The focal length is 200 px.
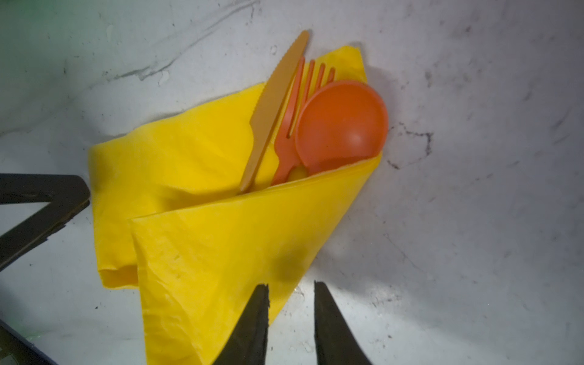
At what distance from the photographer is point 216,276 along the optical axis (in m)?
0.115

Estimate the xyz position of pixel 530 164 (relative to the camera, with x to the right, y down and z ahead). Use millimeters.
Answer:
(105, -5, 89)

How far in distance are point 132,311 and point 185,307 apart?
0.270 ft

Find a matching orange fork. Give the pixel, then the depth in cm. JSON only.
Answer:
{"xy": [285, 147], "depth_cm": 11.2}

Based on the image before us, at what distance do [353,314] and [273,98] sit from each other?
0.399 ft

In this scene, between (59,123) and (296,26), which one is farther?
(59,123)

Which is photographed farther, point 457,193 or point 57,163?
point 57,163

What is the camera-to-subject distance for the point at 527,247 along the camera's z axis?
0.301ft

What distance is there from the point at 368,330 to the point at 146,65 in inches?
8.13

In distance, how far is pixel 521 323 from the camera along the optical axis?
95 mm

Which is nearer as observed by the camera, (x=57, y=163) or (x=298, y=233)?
(x=298, y=233)

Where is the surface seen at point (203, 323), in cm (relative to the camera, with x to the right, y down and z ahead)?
(-4.9, 8.0, 11.9)

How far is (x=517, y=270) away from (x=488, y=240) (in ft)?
0.056

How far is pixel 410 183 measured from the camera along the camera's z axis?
10.2cm

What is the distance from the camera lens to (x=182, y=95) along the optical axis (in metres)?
0.131

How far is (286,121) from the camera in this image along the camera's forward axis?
0.110 m

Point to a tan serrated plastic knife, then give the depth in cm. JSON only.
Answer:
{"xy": [274, 104], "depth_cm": 11.1}

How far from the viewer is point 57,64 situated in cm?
15.8

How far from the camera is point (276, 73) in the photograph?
0.365ft
